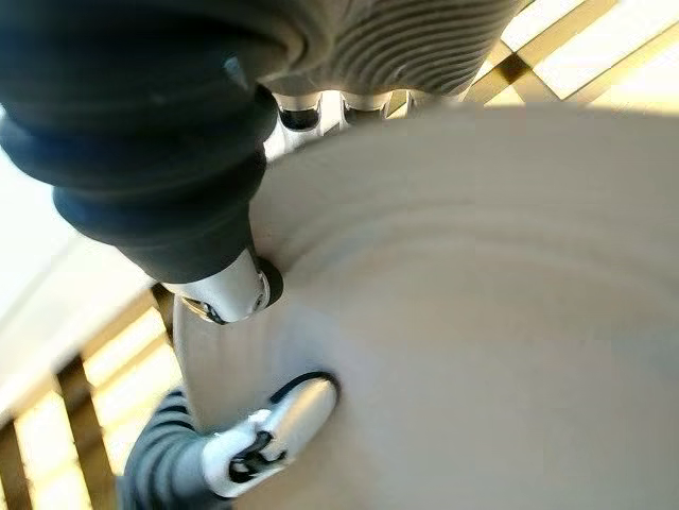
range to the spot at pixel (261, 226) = 10.9 centimeters
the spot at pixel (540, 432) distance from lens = 12.6 centimeters
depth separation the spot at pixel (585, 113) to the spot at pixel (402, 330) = 5.5 centimeters
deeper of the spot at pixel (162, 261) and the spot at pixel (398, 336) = the spot at pixel (398, 336)
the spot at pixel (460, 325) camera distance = 12.9 centimeters
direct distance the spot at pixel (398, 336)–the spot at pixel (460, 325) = 2.4 centimeters
